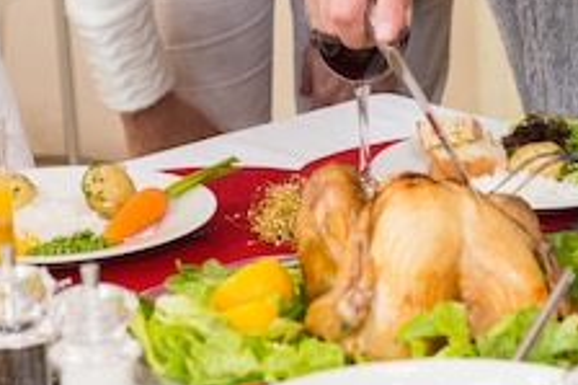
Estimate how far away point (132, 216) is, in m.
2.03
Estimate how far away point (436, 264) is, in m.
1.70
